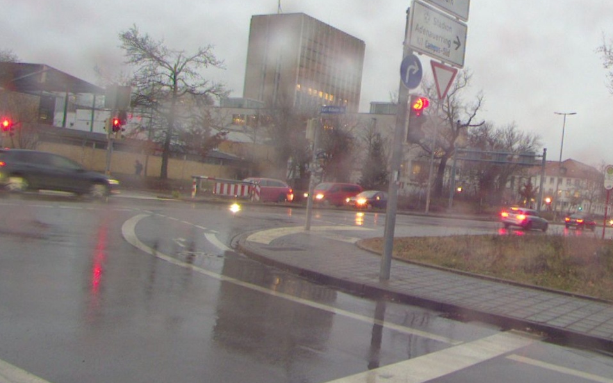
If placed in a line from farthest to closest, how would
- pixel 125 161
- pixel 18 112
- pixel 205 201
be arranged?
pixel 125 161 > pixel 18 112 > pixel 205 201

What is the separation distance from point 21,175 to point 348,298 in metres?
16.3

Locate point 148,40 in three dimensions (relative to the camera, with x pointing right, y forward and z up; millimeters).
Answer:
(-12718, 55663, 11983)

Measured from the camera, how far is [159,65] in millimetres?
56746

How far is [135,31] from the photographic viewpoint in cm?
5331

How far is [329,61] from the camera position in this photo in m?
11.2

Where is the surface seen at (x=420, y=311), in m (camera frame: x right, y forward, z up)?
(1.66, 9.05, -1.68)

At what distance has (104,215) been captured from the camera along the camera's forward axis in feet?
56.7

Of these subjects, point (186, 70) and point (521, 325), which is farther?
point (186, 70)

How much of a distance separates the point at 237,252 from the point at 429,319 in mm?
6219

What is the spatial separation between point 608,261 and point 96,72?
46.8 meters

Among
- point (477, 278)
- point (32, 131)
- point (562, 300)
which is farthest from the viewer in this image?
point (32, 131)

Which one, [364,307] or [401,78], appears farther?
[401,78]

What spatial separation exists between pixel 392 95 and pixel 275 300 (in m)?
4.26

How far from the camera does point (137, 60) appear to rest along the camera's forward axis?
55433 mm

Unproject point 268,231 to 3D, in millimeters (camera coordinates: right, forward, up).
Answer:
(-986, 17530, -1045)

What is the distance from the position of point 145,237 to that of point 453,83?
7438 millimetres

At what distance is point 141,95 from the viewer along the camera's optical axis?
55.9 meters

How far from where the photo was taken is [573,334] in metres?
7.91

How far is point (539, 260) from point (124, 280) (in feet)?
29.9

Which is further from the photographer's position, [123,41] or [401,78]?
[123,41]

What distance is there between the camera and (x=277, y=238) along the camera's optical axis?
16334mm

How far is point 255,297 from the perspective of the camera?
884 cm
